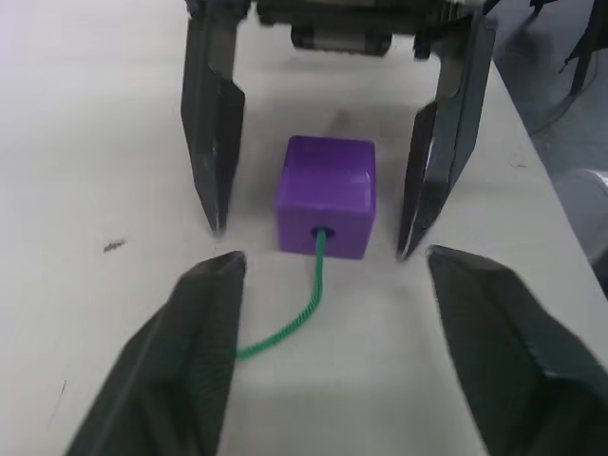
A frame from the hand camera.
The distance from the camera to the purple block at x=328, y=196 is 10.8 cm.
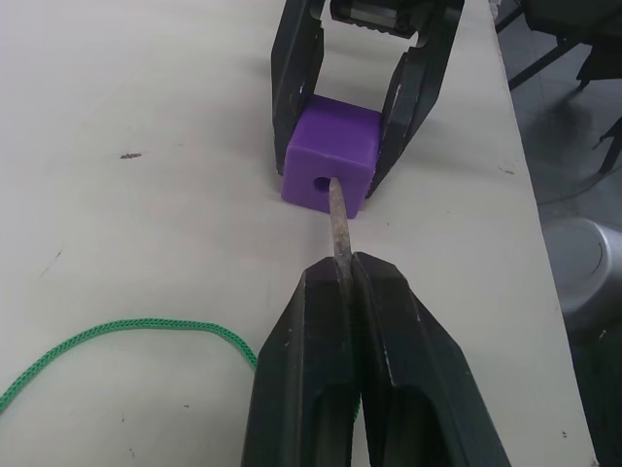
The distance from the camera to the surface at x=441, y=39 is 13.4 cm.
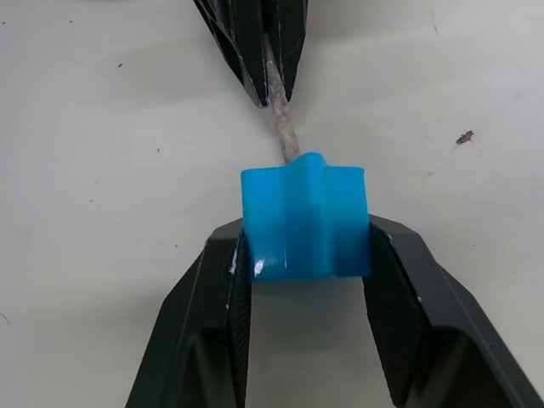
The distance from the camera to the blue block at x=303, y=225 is 7.9 cm.
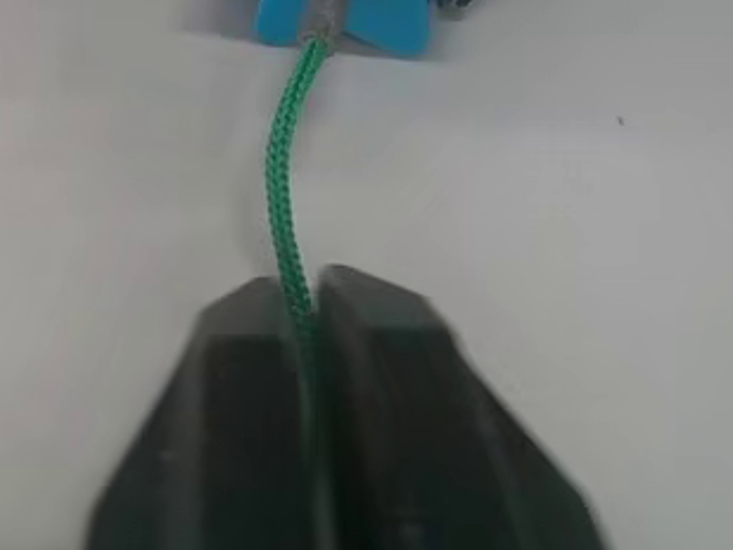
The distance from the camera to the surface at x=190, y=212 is 10.4 cm.
